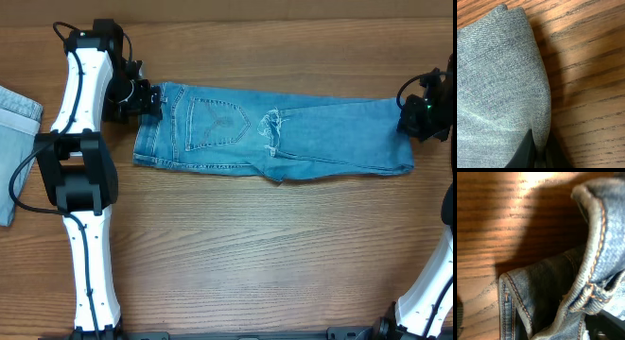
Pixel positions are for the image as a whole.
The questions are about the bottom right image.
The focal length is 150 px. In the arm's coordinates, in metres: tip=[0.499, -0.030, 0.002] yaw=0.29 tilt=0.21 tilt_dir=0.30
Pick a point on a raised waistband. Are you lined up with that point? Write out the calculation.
Raised waistband: at (592, 242)
Going straight down, the gripper lands at: (523, 310)
Error right in the picture ≈ 0.026 m
Error up in the picture ≈ 0.050 m
Picture right, in the arm's axes = (cos(yaw), sin(yaw)) = (cos(0.29), sin(0.29)) = (0.958, 0.286)
Picture up, in the arm's axes = (-sin(yaw), cos(yaw)) = (-0.286, 0.958)
Move = error right × picture right + error up × picture up = 0.026 × (0.958, 0.286) + 0.050 × (-0.286, 0.958) = (0.011, 0.055) m
New position = tip + move = (0.499, -0.030) + (0.011, 0.055) = (0.510, 0.025) m
Distance to move = √(0.011² + 0.055²) = 0.056 m
Lined up (within 0.02 m)? 0.056 ≥ 0.02, so no
